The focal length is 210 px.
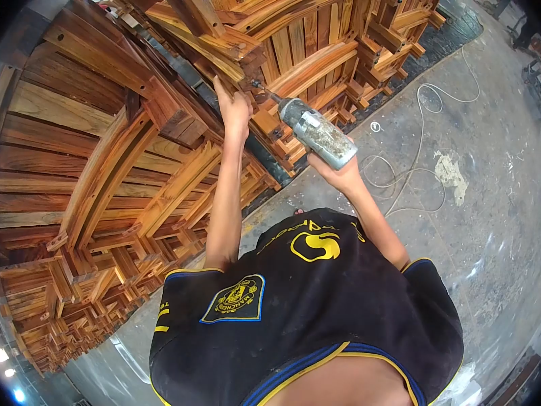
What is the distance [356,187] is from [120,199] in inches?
21.93

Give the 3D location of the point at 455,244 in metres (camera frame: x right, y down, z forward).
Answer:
(1.558, 0.346, 1.194)

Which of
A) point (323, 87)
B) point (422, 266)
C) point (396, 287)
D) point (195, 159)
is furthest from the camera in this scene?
point (323, 87)

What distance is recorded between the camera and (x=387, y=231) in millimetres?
338

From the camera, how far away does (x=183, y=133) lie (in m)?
0.291

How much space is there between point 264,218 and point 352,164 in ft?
3.870

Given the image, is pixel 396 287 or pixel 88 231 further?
pixel 88 231

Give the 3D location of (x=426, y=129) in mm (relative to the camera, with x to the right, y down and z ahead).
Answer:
(1233, -587, 1230)

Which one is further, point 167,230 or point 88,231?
point 167,230

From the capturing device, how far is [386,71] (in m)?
0.979

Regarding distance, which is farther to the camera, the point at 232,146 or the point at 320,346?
the point at 232,146

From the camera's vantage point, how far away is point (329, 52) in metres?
0.500

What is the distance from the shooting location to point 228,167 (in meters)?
0.381

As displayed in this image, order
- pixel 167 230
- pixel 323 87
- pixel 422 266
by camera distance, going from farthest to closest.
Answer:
pixel 167 230 > pixel 323 87 > pixel 422 266

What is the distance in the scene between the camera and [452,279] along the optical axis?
1210mm

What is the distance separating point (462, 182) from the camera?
1.173 metres

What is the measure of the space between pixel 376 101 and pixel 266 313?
1.627 metres

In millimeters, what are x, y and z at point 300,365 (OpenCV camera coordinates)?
(24, 130, 128)

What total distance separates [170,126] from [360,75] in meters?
0.979

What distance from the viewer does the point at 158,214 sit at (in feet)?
1.957

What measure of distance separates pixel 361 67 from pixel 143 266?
1.464 meters

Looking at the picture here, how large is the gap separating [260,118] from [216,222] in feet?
1.027

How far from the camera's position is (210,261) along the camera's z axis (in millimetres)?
358
